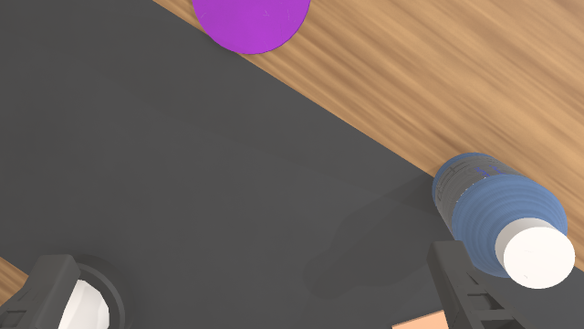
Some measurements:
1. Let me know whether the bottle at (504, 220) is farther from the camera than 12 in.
No.
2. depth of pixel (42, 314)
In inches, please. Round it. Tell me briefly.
Looks like 4 in.
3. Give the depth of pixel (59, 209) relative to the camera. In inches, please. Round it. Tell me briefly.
Close to 15 in.
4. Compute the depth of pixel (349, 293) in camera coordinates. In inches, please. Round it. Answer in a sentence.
It's about 14 in away.
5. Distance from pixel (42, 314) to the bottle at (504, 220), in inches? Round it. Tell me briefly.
Around 8 in, point to point.
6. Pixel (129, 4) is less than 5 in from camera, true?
No.
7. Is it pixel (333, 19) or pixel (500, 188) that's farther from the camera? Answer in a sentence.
That would be pixel (333, 19).
